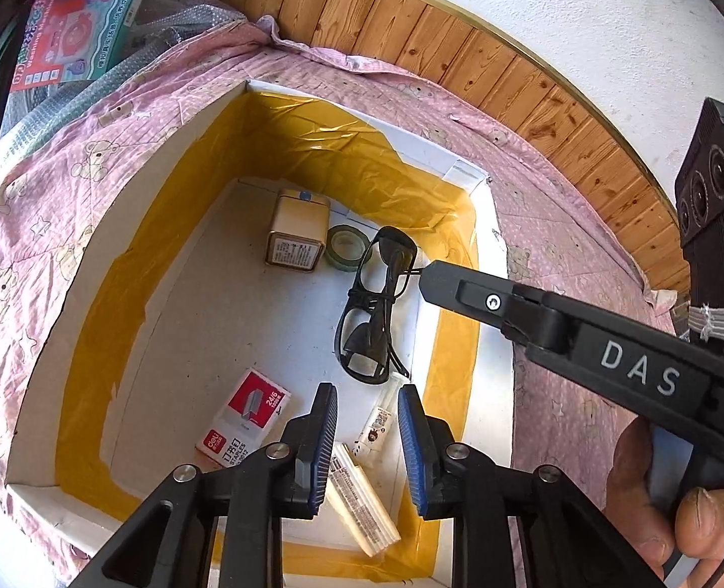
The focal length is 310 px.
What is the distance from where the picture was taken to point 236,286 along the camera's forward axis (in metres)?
0.241

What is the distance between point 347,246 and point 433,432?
0.732ft

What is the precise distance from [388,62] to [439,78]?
0.339 ft

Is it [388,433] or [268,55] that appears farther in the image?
[268,55]

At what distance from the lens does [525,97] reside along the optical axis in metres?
0.443

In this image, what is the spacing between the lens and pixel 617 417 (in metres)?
0.344

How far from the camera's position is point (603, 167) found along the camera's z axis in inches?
18.53

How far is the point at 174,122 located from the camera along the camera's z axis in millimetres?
284

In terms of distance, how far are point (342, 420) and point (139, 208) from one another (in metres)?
0.204

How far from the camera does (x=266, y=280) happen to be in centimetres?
25.3

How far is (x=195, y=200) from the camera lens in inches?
8.37

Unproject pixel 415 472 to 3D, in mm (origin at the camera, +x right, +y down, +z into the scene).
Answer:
(15, 49, 74)

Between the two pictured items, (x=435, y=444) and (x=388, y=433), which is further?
(x=388, y=433)

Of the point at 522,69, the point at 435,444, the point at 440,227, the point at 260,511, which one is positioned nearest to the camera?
the point at 260,511

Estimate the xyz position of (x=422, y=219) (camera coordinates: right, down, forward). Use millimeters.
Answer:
(60, -74, 298)

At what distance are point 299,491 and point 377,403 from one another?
17.9 centimetres

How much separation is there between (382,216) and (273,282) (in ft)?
0.419

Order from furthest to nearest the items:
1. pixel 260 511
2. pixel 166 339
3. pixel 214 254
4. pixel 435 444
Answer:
pixel 214 254 > pixel 166 339 > pixel 435 444 > pixel 260 511

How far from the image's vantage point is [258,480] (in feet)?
0.206

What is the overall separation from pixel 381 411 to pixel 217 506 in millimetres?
179

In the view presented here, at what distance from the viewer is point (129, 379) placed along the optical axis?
170 mm

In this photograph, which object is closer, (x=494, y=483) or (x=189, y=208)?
(x=494, y=483)

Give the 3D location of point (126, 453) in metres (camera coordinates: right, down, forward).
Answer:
(-0.171, 0.110, 0.151)
